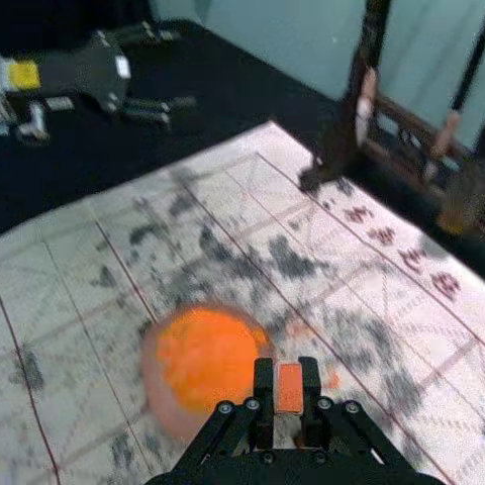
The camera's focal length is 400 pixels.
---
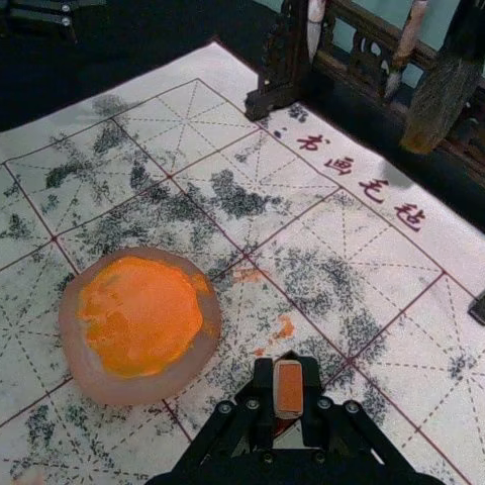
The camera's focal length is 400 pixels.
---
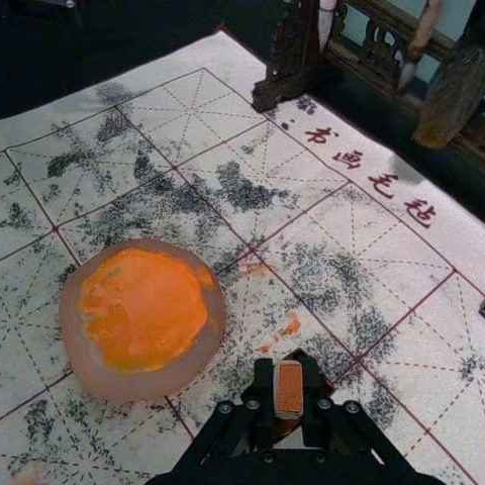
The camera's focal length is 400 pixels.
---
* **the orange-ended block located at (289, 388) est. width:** 1.1 cm
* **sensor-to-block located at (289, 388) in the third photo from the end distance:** 15.0 cm
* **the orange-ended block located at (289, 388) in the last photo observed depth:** 14.2 cm
